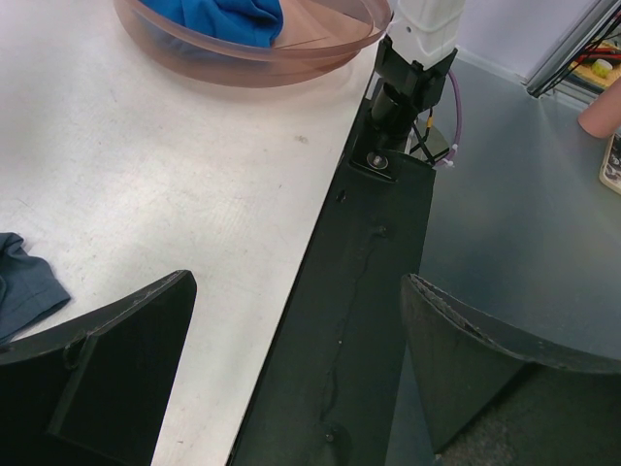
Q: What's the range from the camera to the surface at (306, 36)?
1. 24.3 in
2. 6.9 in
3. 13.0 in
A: 1
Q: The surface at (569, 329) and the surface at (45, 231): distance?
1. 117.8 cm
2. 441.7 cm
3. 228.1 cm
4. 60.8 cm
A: 4
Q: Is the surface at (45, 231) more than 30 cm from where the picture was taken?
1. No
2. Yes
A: 2
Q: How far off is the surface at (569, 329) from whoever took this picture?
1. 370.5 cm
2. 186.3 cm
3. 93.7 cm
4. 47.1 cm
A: 4
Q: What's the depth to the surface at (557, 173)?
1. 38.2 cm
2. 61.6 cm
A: 2
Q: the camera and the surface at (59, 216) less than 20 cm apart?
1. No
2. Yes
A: 1
